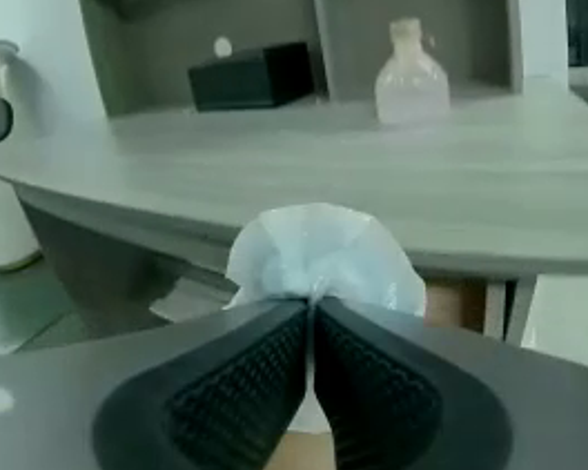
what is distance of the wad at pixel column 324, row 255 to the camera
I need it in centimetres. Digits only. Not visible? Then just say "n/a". 11.4
